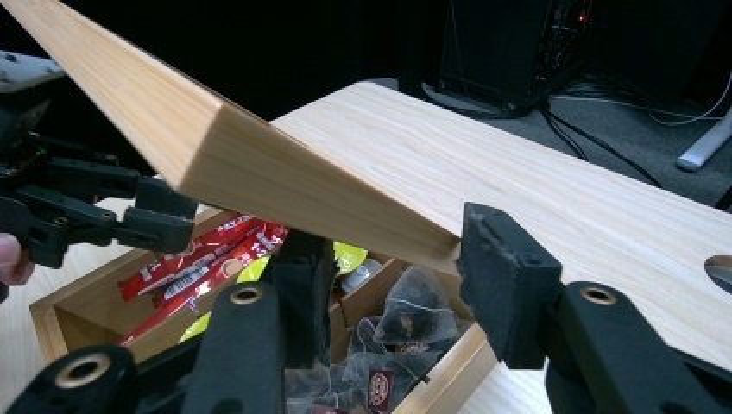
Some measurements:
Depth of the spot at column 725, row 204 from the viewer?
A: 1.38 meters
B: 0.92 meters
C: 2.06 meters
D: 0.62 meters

B

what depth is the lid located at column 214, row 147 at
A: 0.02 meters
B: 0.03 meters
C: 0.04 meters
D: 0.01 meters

C

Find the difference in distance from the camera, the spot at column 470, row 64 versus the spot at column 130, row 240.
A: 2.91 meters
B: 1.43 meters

B

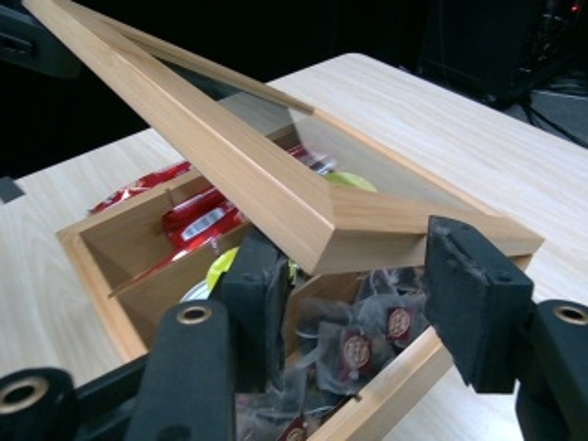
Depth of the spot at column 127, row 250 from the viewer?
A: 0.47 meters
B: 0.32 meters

B

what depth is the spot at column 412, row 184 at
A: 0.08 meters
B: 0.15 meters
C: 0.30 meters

C

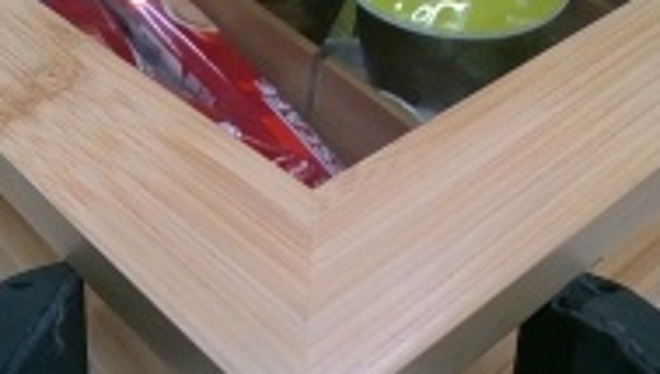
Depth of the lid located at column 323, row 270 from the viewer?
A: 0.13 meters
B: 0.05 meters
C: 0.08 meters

C

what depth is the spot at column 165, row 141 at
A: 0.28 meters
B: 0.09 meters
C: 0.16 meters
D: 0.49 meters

B

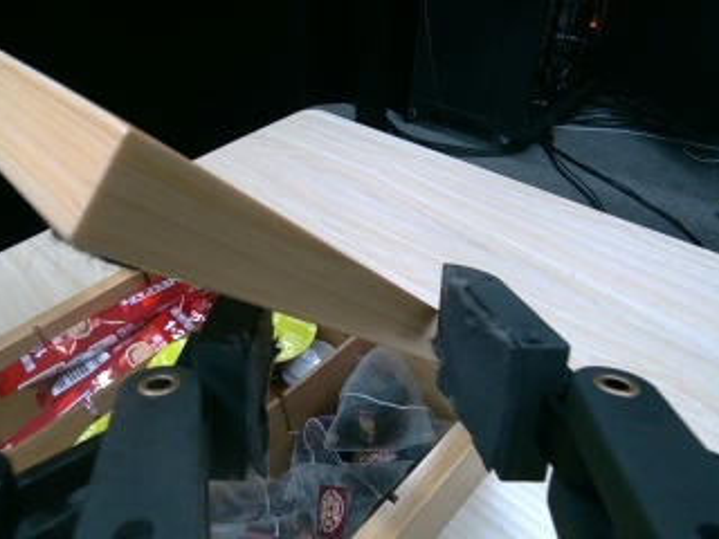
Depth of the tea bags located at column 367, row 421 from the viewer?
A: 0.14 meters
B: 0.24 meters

B

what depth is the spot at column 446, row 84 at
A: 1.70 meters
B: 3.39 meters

A

